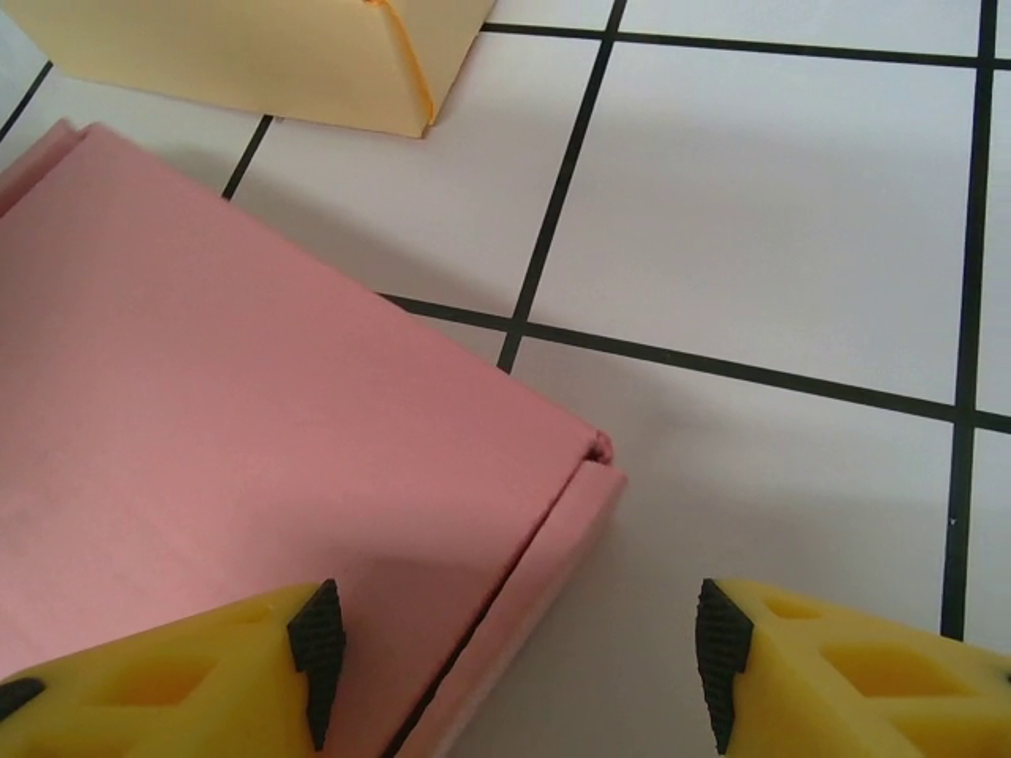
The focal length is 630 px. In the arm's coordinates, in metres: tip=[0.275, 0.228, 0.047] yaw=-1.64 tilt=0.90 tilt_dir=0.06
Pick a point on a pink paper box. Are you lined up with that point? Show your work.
Pink paper box: at (229, 427)
Spot straight below the gripper: (519, 616)
Error right in the image: about -0.054 m
Error up in the image: about 0.034 m
Image right, in the arm's axes = (cos(yaw), sin(yaw)) = (cos(-1.64), sin(-1.64)) = (-0.069, -0.998)
Image up, in the arm's axes = (-sin(yaw), cos(yaw)) = (0.998, -0.069)
Move = error right * image right + error up * image up = -0.054 * (-0.069, -0.998) + 0.034 * (0.998, -0.069) = (0.038, 0.052) m
Goal = tip + move = (0.275, 0.228) + (0.038, 0.052) = (0.313, 0.280) m
Length of the move = sqrt(0.038^2 + 0.052^2) = 0.064 m
Lined up (within 0.02 m)? 0.064 >= 0.02, so no
